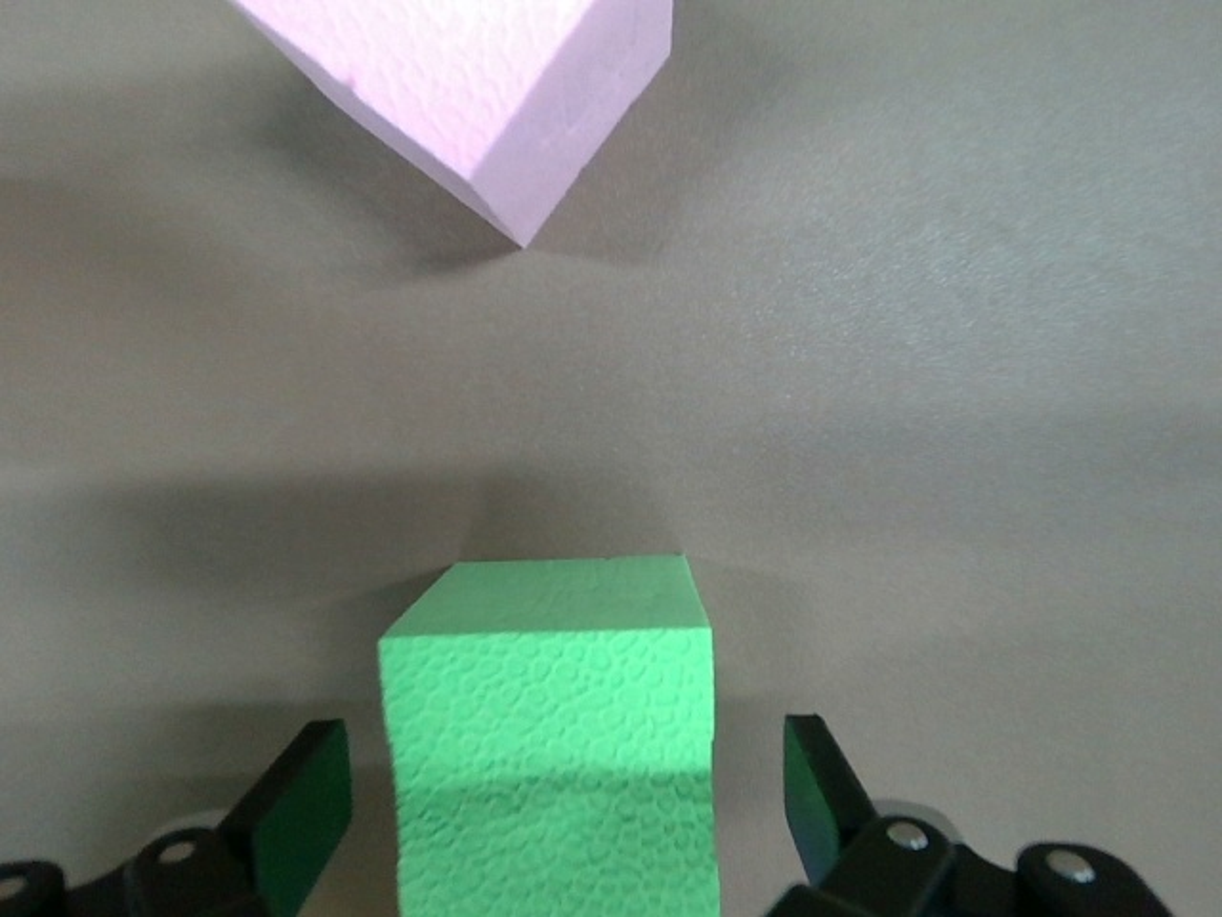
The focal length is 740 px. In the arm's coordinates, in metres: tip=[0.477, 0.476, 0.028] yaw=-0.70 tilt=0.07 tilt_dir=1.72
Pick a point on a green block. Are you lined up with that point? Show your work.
Green block: pixel (550, 736)
Going straight down, the gripper lands at: (566, 730)
Offset right in the picture ≈ 0.000 m
Offset up in the picture ≈ 0.012 m
Picture right, in the arm's axes = (cos(yaw), sin(yaw)) = (cos(-0.70), sin(-0.70)) = (0.765, -0.644)
Picture up, in the arm's axes = (-sin(yaw), cos(yaw)) = (0.644, 0.765)
Move = offset right × picture right + offset up × picture up = 0.000 × (0.765, -0.644) + 0.012 × (0.644, 0.765) = (0.008, 0.009) m
New position = tip + move = (0.477, 0.476) + (0.008, 0.009) = (0.485, 0.485) m
Length of the move = √(0.008² + 0.009²) = 0.012 m
Lined up (within 0.02 m)? 0.012 < 0.02, so yes
